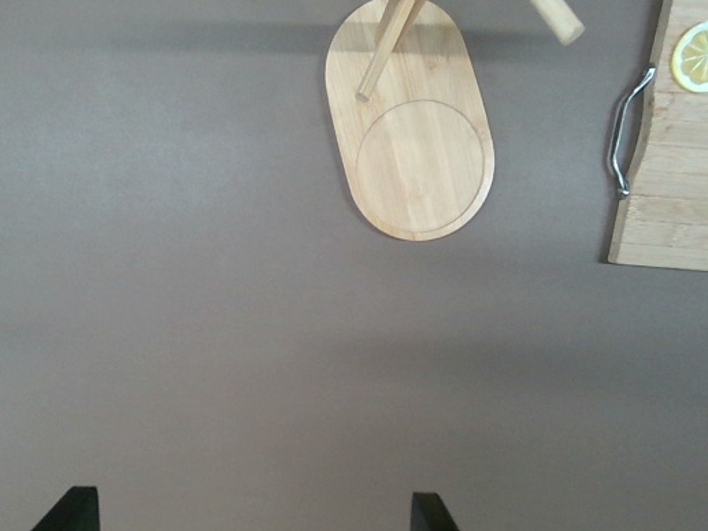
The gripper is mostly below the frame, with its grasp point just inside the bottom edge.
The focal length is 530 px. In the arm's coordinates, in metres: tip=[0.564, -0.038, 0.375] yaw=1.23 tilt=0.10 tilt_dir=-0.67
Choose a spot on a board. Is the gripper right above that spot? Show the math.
Board: at (416, 153)
Where the gripper would land: (291, 312)
Offset right in the image ≈ 0.120 m
Offset up in the image ≈ 0.151 m
Image right, in the arm's axes = (cos(yaw), sin(yaw)) = (cos(1.23), sin(1.23)) = (0.334, 0.942)
Image up, in the arm's axes = (-sin(yaw), cos(yaw)) = (-0.942, 0.334)
Move = offset right · image right + offset up · image up = 0.120 · (0.334, 0.942) + 0.151 · (-0.942, 0.334) = (-0.102, 0.163) m
Target = tip + move = (0.564, -0.038) + (-0.102, 0.163) = (0.462, 0.125) m
Length of the move = √((-0.102)² + 0.163²) = 0.192 m
Lined up (within 0.02 m)? 0.192 ≥ 0.02, so no
